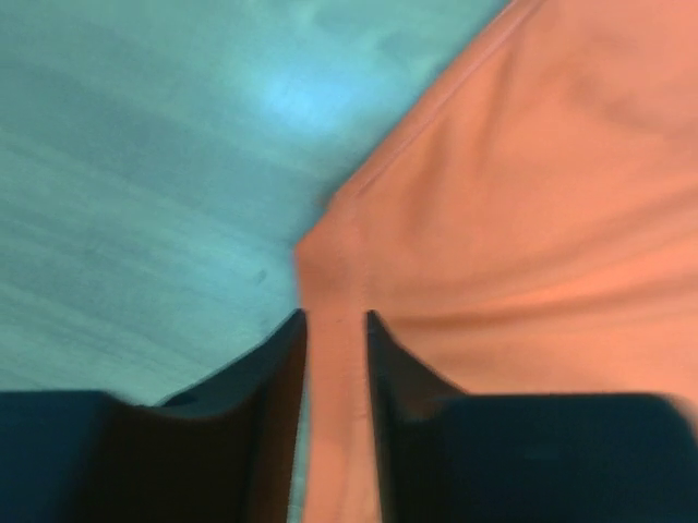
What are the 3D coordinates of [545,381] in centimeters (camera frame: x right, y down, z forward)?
(9.3, 5.5, 20.3)

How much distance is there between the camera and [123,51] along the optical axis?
6.47 inches

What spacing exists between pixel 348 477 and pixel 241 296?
10.5 centimetres

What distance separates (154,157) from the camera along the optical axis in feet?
0.575

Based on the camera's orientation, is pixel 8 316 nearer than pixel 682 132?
No

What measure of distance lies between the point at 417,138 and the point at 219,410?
0.139 meters

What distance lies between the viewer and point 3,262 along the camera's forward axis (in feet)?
0.613

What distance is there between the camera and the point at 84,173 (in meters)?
0.177

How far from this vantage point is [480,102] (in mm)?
170

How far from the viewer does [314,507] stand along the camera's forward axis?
0.218 m

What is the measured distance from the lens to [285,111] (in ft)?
0.559

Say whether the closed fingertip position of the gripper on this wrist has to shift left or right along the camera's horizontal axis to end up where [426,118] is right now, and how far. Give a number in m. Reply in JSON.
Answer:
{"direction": "right", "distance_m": 0.036}

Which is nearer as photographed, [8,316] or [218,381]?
[218,381]

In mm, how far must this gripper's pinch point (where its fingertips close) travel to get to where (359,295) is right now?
42

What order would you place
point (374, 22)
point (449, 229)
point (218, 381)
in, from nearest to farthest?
point (218, 381) < point (374, 22) < point (449, 229)

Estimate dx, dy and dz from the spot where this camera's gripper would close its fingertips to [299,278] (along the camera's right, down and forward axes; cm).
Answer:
(-1.8, -1.1, 4.0)

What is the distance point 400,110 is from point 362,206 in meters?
0.041

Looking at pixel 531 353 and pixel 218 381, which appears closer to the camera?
pixel 218 381

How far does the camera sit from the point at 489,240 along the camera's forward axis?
0.185 meters

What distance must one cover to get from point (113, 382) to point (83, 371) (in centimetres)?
1.5

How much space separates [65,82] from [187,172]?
57 mm

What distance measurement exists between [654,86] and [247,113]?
0.163 meters

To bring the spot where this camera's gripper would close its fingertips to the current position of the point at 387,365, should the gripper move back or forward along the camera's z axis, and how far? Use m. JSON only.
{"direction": "back", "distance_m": 0.056}

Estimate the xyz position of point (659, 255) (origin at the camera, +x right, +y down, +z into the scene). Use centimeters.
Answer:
(13.6, -0.5, 18.6)

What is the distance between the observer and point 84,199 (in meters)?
0.180

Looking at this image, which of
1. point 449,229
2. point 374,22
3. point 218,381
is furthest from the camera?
point 449,229

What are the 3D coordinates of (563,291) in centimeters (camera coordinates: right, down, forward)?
(9.5, 1.1, 19.1)
